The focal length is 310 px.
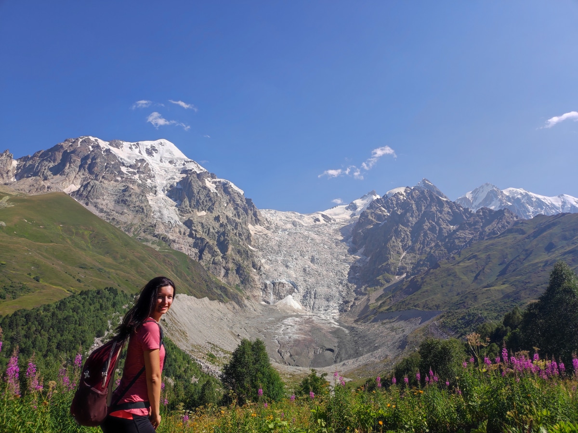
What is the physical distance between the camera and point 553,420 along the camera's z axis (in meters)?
5.76

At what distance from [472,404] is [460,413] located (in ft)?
1.43

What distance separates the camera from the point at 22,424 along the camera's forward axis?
21.5 feet

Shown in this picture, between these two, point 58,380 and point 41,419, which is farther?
point 58,380

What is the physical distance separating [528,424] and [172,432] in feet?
26.7

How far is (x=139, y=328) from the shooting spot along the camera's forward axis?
4340 mm

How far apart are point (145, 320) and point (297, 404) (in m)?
11.2

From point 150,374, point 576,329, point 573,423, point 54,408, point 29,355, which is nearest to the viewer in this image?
point 150,374

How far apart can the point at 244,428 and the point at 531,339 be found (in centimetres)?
6025

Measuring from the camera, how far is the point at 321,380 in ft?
152

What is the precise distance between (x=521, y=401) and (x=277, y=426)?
533 centimetres

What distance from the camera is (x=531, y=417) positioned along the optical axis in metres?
5.34

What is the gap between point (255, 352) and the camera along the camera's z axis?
1960 inches

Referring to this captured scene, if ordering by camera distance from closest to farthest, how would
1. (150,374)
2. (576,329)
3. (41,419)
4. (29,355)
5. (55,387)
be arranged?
(150,374), (41,419), (55,387), (576,329), (29,355)

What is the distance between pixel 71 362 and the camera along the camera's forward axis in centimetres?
6575

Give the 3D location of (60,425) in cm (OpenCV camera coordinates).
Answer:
(-555, 506, 746)

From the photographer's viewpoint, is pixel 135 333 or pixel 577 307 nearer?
pixel 135 333

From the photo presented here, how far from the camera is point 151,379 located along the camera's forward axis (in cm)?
422

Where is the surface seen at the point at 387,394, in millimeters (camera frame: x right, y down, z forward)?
(4249, 7693, 13320)

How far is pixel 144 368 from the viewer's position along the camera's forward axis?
169 inches

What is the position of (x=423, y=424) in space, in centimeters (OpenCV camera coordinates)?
(342, 529, 784)

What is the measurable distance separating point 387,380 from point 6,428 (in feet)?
260
